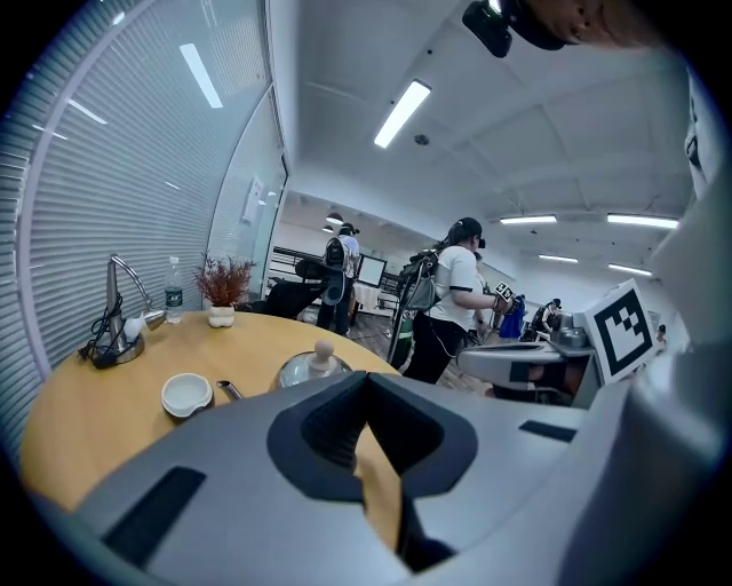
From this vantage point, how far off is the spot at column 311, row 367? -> 0.19m
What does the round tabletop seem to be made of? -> Light-coloured wood
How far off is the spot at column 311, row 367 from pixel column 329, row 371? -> 0.02m
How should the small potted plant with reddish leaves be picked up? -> Hold it gently by its white pot and keep it upright, rather than pulling on the leaves.
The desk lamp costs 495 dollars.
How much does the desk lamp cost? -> The desk lamp costs 495 dollars.
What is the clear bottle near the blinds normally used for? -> It is normally used for holding water or another drink.
